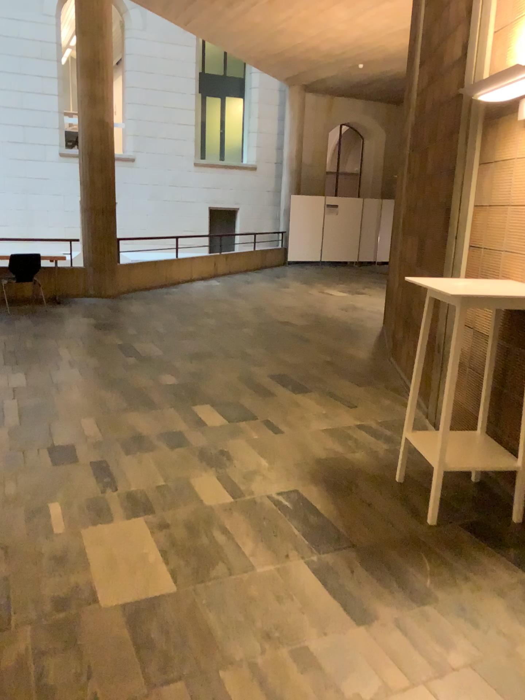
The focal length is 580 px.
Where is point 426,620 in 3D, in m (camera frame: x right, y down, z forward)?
(0.62, 1.04, 2.22)

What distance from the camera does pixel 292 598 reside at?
232cm

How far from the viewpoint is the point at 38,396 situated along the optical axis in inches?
178

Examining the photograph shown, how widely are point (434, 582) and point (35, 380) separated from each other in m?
3.68

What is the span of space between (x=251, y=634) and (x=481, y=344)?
2.23 m

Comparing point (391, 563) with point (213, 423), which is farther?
point (213, 423)

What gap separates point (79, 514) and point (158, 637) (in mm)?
960

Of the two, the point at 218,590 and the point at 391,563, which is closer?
the point at 218,590

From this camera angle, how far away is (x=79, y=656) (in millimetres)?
1969

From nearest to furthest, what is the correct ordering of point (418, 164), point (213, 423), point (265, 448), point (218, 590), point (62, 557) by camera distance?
point (218, 590) → point (62, 557) → point (265, 448) → point (213, 423) → point (418, 164)

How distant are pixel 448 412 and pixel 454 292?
0.58 meters

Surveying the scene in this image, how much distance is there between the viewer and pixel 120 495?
10.0 ft

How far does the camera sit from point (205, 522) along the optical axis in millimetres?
2842

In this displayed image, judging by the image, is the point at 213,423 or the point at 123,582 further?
the point at 213,423

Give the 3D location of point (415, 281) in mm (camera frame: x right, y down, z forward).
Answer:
(781, -341, 2988)

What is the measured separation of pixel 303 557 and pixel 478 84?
293 centimetres

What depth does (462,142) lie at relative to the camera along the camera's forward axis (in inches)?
154

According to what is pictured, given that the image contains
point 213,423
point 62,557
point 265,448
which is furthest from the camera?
point 213,423

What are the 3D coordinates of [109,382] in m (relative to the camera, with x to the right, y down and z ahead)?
(-1.31, 0.30, 4.93)

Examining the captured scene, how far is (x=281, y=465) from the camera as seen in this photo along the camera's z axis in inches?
140

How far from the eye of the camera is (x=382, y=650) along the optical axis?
81.2 inches

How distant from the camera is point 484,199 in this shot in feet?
11.7

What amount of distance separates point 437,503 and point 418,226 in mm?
2562
